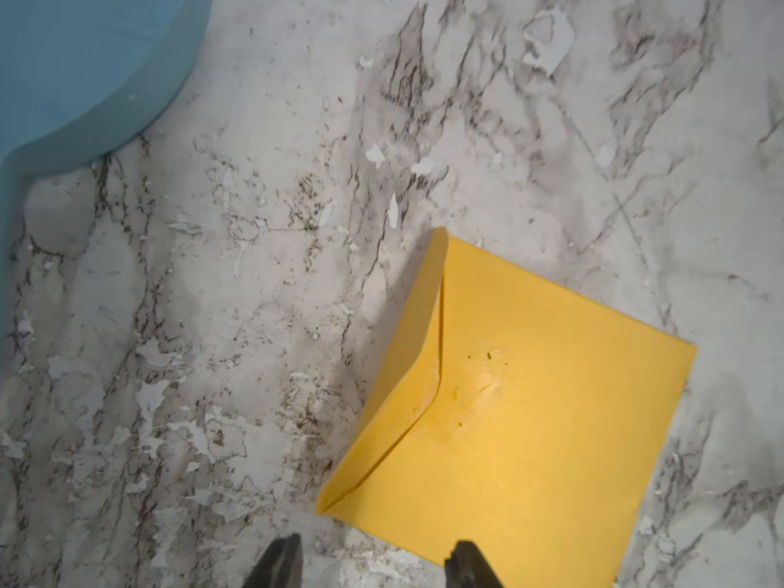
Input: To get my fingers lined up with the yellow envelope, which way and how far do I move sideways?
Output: Right: 0.056 m.
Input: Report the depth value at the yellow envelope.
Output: 0.146 m.
